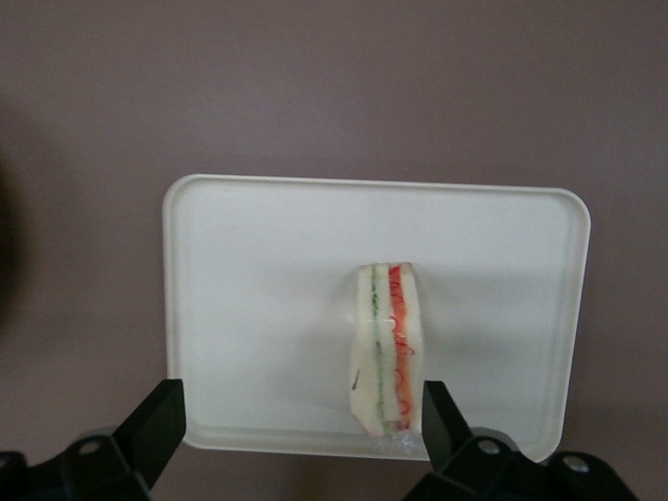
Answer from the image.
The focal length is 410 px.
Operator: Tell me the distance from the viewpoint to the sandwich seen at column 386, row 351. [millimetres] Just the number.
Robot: 325
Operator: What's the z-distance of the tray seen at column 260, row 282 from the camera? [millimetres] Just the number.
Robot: 379
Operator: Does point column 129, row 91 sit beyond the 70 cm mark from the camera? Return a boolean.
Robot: False
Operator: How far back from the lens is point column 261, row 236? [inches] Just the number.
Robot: 14.6
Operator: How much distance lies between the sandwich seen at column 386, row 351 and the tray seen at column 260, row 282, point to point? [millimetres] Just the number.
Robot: 134
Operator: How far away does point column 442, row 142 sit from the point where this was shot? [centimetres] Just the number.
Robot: 35.5
